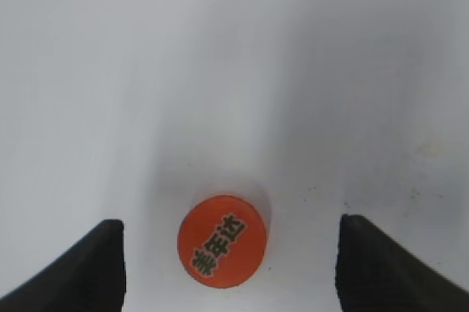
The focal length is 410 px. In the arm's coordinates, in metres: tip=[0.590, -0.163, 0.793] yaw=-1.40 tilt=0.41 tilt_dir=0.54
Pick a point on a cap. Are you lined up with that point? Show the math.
Cap: at (222, 240)
Spot straight below the gripper: (240, 235)
Offset right in the picture ≈ -0.005 m
Offset up in the picture ≈ -0.001 m
Picture right, in the arm's axes = (cos(yaw), sin(yaw)) = (cos(-1.40), sin(-1.40)) = (0.170, -0.985)
Picture up, in the arm's axes = (-sin(yaw), cos(yaw)) = (0.985, 0.170)
Move = offset right × picture right + offset up × picture up = -0.005 × (0.170, -0.985) + (-0.001) × (0.985, 0.170) = (-0.002, 0.005) m
Goal = tip + move = (0.590, -0.163) + (-0.002, 0.005) = (0.588, -0.158) m
Distance to move = √((-0.002)² + 0.005²) = 0.005 m
Lined up (within 0.02 m)? 0.005 < 0.02, so yes
